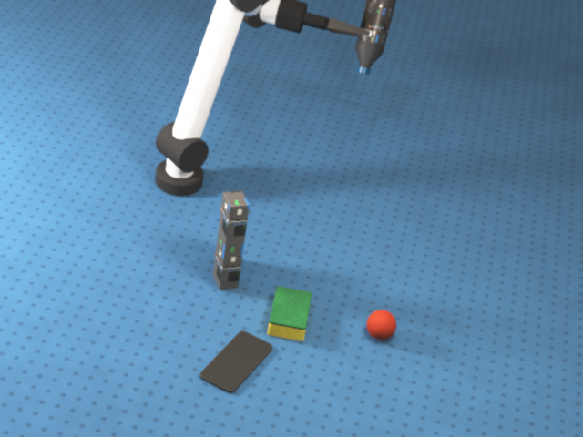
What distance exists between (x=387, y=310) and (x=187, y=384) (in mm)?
454

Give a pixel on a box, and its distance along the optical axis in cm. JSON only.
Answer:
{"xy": [230, 239], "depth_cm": 212.2}

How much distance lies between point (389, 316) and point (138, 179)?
26.54 inches

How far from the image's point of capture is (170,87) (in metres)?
2.778

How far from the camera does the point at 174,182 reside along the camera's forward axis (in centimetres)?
240.2

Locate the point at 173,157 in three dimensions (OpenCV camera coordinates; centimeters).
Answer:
(-24.9, -12.8, 236.8)

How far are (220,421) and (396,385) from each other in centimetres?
34.1

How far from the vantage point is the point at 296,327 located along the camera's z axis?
6.848ft

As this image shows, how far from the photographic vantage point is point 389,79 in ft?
9.716

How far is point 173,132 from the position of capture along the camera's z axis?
7.796 feet

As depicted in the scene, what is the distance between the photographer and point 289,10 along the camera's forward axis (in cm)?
259.5

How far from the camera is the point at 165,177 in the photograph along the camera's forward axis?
2.412m

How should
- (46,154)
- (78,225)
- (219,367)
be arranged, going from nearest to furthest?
(219,367)
(78,225)
(46,154)

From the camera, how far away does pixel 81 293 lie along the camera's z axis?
213.2cm

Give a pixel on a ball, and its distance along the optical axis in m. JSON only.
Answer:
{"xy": [381, 324], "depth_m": 2.105}

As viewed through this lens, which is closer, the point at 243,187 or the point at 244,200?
the point at 244,200

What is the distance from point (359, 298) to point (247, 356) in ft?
0.985

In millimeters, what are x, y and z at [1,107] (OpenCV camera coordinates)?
(-675, -257, 2605)

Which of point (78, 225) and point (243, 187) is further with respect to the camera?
point (243, 187)
